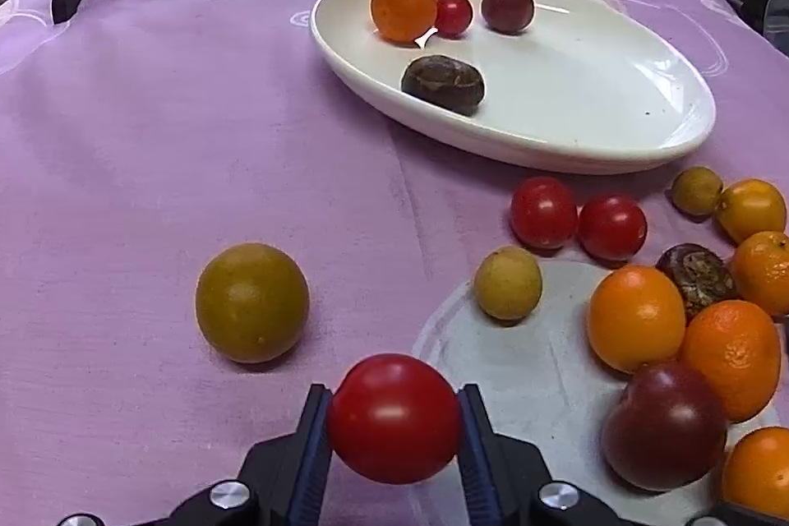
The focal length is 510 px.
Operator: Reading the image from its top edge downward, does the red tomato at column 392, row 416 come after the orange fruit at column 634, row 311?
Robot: Yes.
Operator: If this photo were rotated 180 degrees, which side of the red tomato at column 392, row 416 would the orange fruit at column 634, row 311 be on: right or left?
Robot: Left.
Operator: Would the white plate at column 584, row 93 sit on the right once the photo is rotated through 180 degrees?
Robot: No.
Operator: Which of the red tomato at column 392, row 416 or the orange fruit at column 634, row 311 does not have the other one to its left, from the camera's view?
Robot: The red tomato.
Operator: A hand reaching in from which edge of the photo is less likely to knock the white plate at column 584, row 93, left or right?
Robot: Left.
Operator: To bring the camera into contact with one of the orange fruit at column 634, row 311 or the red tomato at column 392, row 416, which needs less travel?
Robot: The red tomato.
